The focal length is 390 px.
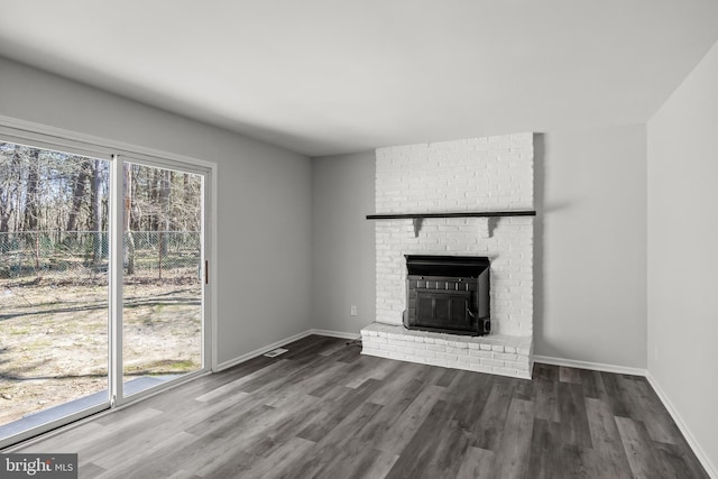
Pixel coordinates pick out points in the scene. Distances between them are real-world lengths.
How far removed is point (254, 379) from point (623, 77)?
3767 mm

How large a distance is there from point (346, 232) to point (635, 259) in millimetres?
3158

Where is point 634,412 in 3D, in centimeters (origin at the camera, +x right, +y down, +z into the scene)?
(208, 130, 293)

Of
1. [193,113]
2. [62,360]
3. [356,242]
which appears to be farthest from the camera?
[356,242]

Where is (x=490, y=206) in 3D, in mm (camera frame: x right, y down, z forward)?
(1441, -356, 4238)

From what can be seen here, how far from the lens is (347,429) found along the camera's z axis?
268 centimetres

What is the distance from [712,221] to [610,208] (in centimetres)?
168

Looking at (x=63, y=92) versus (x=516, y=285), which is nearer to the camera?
(x=63, y=92)

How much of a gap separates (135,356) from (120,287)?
23.6 inches

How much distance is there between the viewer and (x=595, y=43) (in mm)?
2139

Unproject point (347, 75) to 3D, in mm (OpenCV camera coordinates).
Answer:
(-79, -1100, 2604)

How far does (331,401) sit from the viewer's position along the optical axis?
10.3ft

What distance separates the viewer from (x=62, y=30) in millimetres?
2014

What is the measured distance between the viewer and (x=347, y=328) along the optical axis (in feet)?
16.7

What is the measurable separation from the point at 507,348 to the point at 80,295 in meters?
3.60

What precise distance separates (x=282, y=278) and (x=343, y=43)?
313 cm

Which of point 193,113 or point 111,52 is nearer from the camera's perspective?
point 111,52

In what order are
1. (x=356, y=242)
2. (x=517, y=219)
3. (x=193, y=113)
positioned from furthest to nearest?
1. (x=356, y=242)
2. (x=517, y=219)
3. (x=193, y=113)

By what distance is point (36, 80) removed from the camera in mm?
2492

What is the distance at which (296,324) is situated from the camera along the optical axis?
5000mm

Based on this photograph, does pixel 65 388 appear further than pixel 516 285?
No

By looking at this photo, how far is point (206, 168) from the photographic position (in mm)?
3754

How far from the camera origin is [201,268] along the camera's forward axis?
373 centimetres
